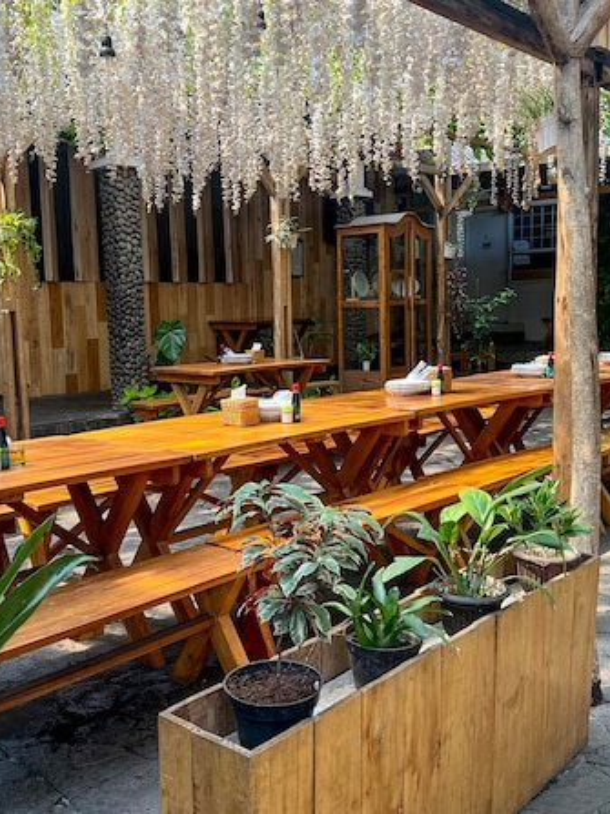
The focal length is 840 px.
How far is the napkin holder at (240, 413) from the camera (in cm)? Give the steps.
Edge pixels: (221, 411), (259, 411)
True span ~ 16.5 cm
Apparent span = 259 - 221 = 38 px
Distance = focal length * true span / apparent span = 840 * 16.5 / 38 = 364.7 cm
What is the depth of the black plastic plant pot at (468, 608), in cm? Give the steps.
Edge pixels: (436, 594), (508, 594)
True span ~ 16.8 cm
Apparent span = 508 - 436 = 72 px
Distance = focal length * true span / apparent span = 840 * 16.8 / 72 = 196.0 cm
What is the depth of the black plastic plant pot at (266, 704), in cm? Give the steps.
Edge pixels: (222, 688), (321, 688)
True span ~ 17.3 cm
Apparent span = 321 - 222 = 99 px
Distance = focal length * true span / apparent span = 840 * 17.3 / 99 = 146.8 cm
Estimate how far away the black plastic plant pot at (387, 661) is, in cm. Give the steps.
Edge pixels: (347, 649), (422, 644)
True span ~ 15.2 cm
Apparent span = sqrt((422 - 347)**2 + (649 - 644)**2) = 75 px
Distance = focal length * true span / apparent span = 840 * 15.2 / 75 = 170.2 cm
